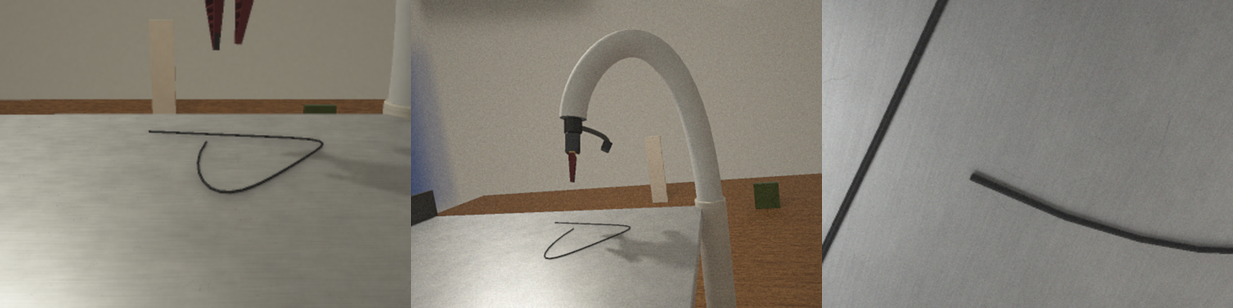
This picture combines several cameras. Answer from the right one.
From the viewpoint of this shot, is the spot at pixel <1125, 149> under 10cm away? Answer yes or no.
no

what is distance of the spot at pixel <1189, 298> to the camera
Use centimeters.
~28.7cm

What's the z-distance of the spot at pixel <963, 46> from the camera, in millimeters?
~212mm

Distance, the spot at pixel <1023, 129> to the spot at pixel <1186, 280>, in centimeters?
~12.8cm

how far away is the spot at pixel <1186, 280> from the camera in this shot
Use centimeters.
~28.1cm

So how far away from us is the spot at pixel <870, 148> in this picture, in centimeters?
~22.5cm

